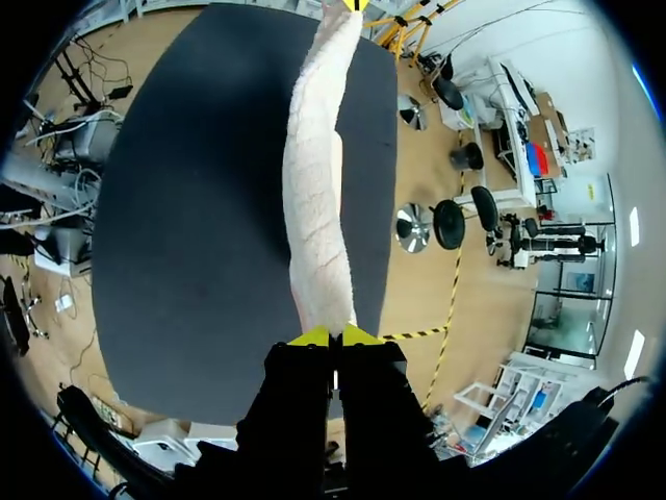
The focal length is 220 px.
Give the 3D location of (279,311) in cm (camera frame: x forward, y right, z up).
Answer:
(40.8, -11.6, -12.6)

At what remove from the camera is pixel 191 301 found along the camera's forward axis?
1.105 feet

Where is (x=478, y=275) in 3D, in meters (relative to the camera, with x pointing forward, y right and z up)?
(1.842, 1.383, -0.272)

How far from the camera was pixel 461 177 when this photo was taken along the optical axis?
170.2 cm

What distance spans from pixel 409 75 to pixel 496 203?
53.24 inches

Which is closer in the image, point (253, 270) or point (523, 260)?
point (253, 270)

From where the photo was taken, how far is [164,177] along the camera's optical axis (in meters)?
0.31

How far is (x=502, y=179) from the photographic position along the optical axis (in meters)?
2.12

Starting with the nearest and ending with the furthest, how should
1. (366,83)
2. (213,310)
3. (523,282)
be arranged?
(213,310) → (366,83) → (523,282)

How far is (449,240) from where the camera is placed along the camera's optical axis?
1.15m

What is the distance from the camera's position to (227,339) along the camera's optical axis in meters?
0.36

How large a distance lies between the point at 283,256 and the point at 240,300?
4.68 inches

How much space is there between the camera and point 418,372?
1544 millimetres

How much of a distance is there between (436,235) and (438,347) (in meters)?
1.10

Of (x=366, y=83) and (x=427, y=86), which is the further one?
(x=427, y=86)

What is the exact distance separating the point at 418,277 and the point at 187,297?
145.6 centimetres

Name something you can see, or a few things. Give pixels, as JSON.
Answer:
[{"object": "towel", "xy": [318, 188]}]

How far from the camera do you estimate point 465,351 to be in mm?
1816
